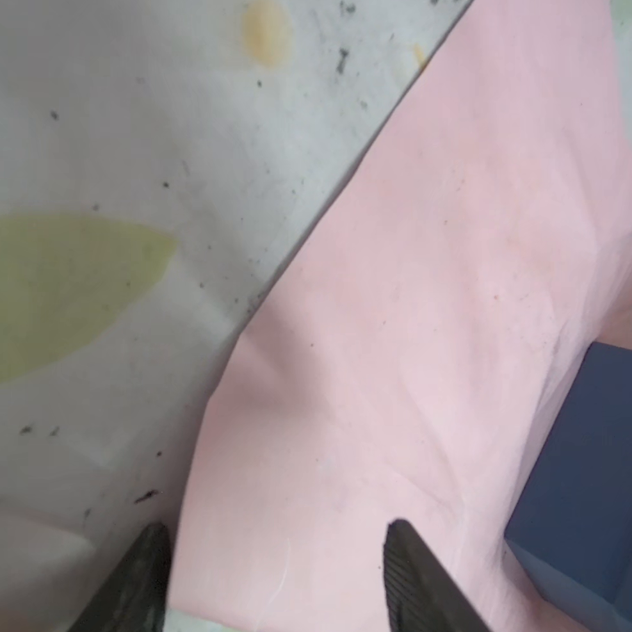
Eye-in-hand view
Input: Is the pale-pink paper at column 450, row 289 left or right of the gripper, and by how much, in centimeters? Round it. Tell me briefly.
Output: 6 cm right.
Input: After a 3 cm push forward along its pointing axis, is the end effector still shy of the pale-pink paper? Reply YES or NO.
Output: YES
Input: Which vertical way does the arm shift, in its camera's picture, to aim straight at the pale-pink paper? Tell me briefly.
Output: In the picture, up.
